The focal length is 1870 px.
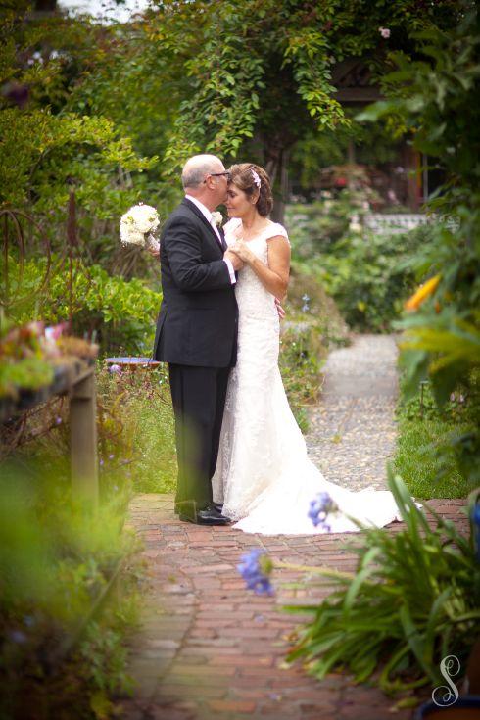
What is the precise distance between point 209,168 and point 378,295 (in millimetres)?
21068

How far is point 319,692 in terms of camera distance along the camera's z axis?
6594mm

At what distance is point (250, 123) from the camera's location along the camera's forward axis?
18.2 m

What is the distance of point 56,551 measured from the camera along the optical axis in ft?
25.1

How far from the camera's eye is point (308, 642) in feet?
23.3

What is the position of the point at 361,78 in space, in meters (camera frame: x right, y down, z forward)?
(1.30, -3.00, 19.93)

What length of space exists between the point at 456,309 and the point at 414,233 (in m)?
23.5

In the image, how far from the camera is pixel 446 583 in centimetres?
714

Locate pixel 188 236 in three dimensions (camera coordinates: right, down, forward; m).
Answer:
(-0.29, -0.70, 10.53)

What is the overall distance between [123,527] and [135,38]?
36.0ft

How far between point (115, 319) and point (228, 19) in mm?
3114

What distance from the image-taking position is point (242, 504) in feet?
37.0

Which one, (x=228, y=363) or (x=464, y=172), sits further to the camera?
(x=228, y=363)

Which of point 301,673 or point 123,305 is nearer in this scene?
point 301,673

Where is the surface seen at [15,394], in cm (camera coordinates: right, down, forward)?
(-67, 10, 555)

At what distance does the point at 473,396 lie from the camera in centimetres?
837

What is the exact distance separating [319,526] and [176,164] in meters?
7.72

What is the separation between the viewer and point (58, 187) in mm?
18478

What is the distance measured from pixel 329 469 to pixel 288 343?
5.69 metres

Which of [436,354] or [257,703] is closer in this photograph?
[257,703]

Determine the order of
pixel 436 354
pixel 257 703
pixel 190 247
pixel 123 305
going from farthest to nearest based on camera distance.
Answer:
pixel 123 305 → pixel 190 247 → pixel 436 354 → pixel 257 703

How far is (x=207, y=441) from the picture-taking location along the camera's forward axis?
1095 centimetres

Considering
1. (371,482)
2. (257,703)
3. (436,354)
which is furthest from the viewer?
(371,482)
